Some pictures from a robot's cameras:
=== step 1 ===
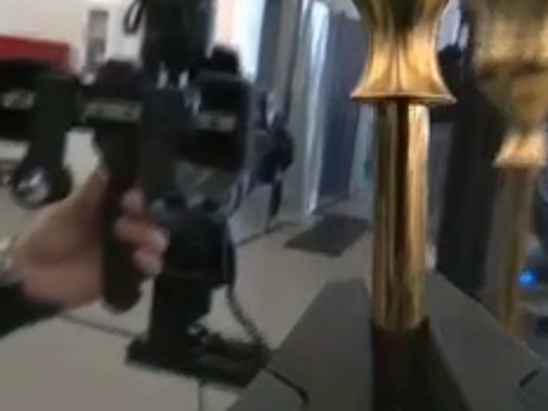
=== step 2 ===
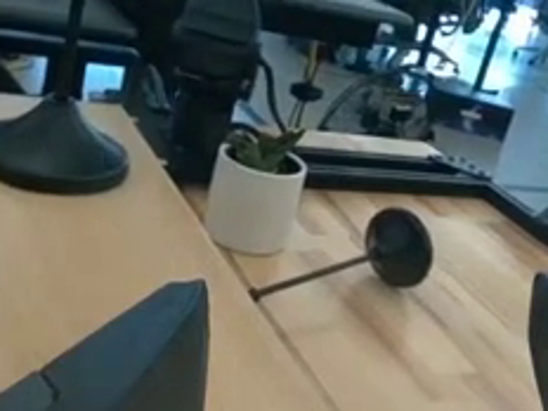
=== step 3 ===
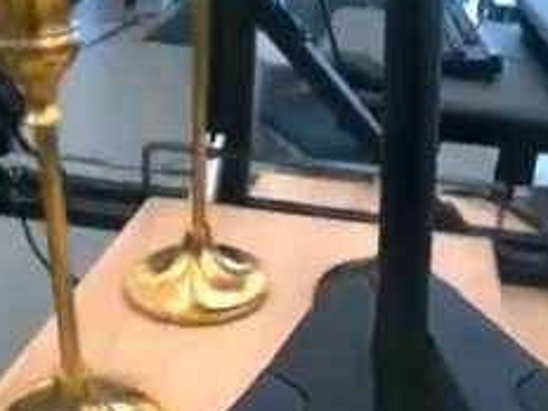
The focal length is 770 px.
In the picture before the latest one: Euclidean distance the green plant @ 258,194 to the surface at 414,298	0.160 m
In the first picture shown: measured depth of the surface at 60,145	0.513 m
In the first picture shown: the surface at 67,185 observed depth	0.535 m
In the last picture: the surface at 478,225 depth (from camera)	0.777 m
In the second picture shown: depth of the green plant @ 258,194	0.635 m
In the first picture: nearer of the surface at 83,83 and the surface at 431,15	the surface at 431,15
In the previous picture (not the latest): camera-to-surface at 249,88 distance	0.744 m
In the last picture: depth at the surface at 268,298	0.360 m
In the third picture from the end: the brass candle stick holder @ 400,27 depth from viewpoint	0.093 m
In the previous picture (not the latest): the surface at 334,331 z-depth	0.571 m
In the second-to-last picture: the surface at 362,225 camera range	0.776 m
